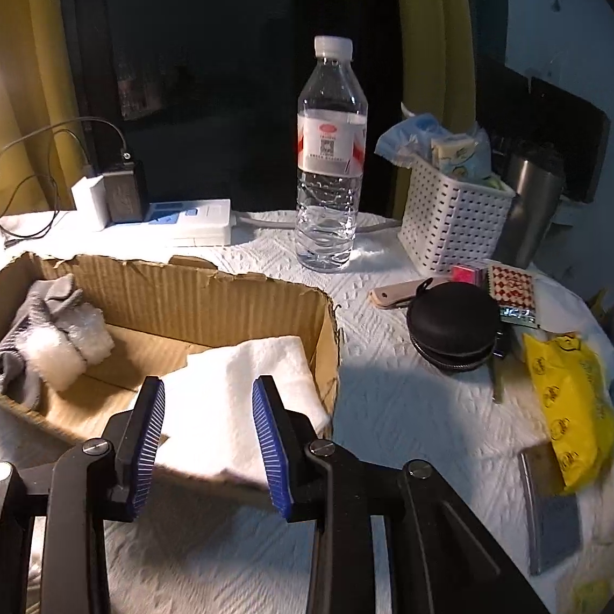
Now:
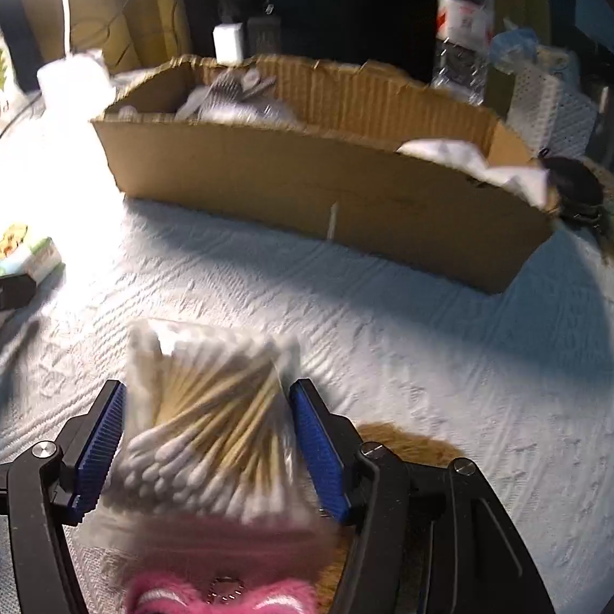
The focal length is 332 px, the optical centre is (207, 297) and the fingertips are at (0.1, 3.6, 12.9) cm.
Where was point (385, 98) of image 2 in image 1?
[195, 290]
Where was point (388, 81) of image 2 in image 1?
[197, 272]
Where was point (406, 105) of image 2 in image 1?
[218, 297]
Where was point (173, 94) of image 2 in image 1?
[18, 288]
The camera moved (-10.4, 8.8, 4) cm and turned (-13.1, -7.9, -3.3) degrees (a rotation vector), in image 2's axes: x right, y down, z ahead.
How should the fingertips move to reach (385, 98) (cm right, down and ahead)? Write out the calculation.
In image 1: (195, 290)
Lens distortion: too large to triangulate
Depth by eye ≈ 18.3 cm
Right of the camera ≈ 12.9 cm
Down from the camera ≈ -14.5 cm
Offset = (right, down, depth) − fingertips = (12.9, -14.5, 18.3) − (0.1, 3.6, 12.9) = (12.8, -18.1, 5.4) cm
Between the fingers? no
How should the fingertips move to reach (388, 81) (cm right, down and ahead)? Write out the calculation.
In image 1: (197, 272)
Lens distortion: too large to triangulate
Depth by eye ≈ 17.2 cm
Right of the camera ≈ 12.9 cm
Down from the camera ≈ -15.3 cm
Offset = (right, down, depth) − fingertips = (12.9, -15.3, 17.2) − (0.1, 3.6, 12.9) = (12.8, -18.9, 4.3) cm
Between the fingers? no
